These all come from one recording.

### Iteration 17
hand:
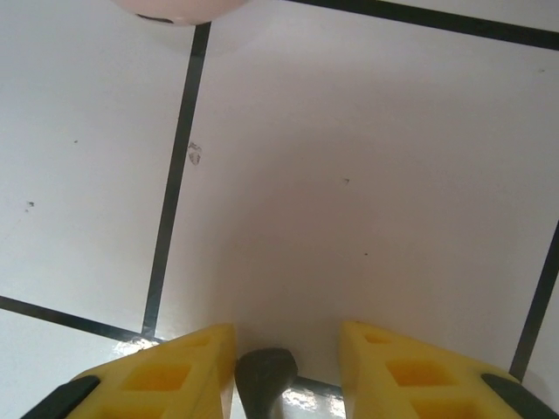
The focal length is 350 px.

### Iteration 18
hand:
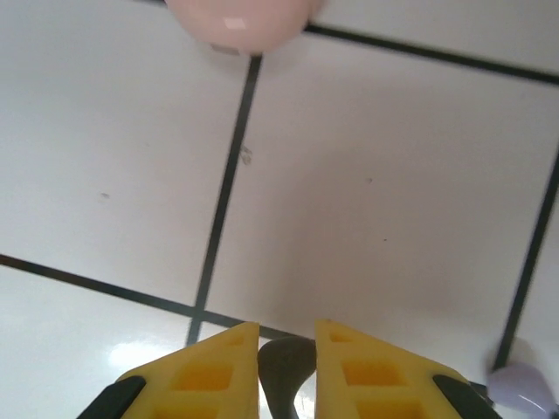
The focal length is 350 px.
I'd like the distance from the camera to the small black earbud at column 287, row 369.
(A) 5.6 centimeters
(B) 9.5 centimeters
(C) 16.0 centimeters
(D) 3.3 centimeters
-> B
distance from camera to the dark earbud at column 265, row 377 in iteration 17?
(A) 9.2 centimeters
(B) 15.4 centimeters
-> A
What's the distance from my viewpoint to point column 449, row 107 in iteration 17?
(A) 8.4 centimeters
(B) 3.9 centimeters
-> A
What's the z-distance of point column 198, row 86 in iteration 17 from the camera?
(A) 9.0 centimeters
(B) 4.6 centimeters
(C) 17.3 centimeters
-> A
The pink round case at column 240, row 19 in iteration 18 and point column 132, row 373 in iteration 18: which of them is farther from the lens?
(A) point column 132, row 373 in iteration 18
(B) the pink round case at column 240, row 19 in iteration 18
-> B
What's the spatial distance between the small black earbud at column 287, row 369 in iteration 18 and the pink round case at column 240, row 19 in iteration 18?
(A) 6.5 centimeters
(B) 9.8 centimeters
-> B
